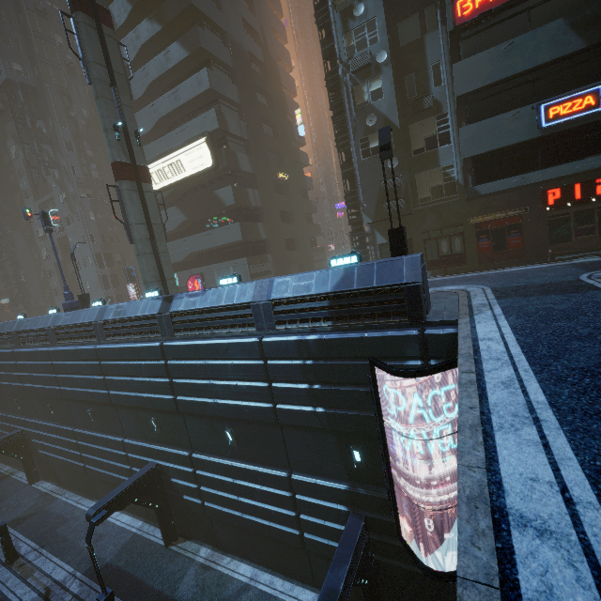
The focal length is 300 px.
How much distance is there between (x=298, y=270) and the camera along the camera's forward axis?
34562 millimetres

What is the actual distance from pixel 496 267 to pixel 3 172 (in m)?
66.0

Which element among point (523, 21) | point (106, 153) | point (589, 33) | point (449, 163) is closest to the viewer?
point (589, 33)

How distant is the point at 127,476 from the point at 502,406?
22.5 metres

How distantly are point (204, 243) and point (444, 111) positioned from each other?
68.0ft

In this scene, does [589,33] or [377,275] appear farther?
[589,33]

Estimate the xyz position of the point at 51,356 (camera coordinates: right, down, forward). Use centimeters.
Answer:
(-1696, 380, 2044)

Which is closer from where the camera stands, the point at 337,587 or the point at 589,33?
the point at 337,587

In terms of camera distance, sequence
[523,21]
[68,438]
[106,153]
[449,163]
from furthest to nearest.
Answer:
[106,153] > [68,438] > [449,163] > [523,21]

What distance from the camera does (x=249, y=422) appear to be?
13336mm

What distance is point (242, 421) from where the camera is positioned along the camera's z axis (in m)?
13.5

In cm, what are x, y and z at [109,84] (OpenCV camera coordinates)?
(-1116, -1264, 1755)

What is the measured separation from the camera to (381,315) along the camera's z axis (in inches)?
395

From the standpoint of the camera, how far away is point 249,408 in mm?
12859

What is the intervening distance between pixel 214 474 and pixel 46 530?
1558 centimetres

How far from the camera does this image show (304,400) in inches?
450

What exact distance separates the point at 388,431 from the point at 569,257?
45.4 ft

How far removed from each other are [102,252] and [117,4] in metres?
27.2

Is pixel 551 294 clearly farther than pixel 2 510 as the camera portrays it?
No

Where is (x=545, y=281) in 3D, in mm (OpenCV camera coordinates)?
(9381, -738, 11523)

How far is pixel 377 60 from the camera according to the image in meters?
17.6

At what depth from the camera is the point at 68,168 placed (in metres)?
39.0

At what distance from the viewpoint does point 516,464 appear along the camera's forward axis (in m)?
3.26
